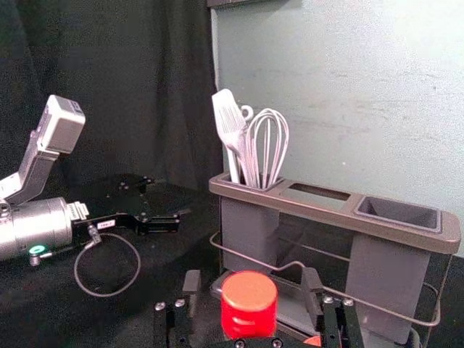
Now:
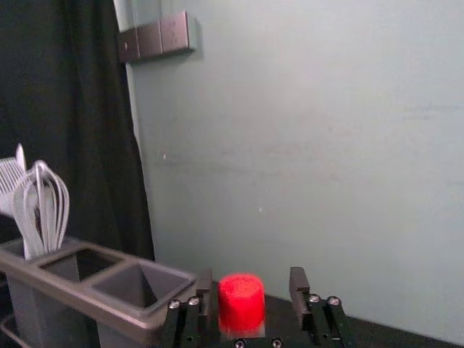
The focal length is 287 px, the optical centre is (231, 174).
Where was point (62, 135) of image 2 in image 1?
[153, 81]
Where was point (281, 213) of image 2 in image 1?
[365, 167]
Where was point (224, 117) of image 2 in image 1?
[316, 70]
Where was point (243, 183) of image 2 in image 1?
[328, 137]
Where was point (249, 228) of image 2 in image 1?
[328, 179]
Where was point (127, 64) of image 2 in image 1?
[213, 9]
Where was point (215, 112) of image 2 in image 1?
[307, 64]
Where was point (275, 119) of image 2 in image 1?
[374, 74]
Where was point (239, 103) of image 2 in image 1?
[336, 56]
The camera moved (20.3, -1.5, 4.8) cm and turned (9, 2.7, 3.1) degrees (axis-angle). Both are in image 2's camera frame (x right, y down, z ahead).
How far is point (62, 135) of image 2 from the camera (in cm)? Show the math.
Match in image 1: (153, 81)
Lens distortion: small
With the camera's turn undone = (153, 81) rotated by (-9, -2.7, -3.1) degrees = (138, 132)
Disparity in x = 138 - 62 = 76 px
Pixels from centre = 138 - 231 = -93 px
Depth = (focal length * move right - pixels from centre * move ahead) / disparity = (287 * 20.3 - (-93) * 4.8) / 76 = (5826.1 - (-446.4)) / 76 = 6272.5 / 76 = 82.5 cm
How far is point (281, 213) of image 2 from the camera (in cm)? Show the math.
Match in image 1: (365, 167)
Lens distortion: small
With the camera's turn undone = (365, 167) rotated by (-9, -2.7, -3.1) degrees = (350, 205)
Disparity in x = 350 - 281 = 69 px
Pixels from centre = 350 - 231 = 119 px
Depth = (focal length * move right - pixels from centre * move ahead) / disparity = (287 * 20.3 - 119 * 4.8) / 69 = (5826.1 - 571.2) / 69 = 5254.9 / 69 = 76.2 cm
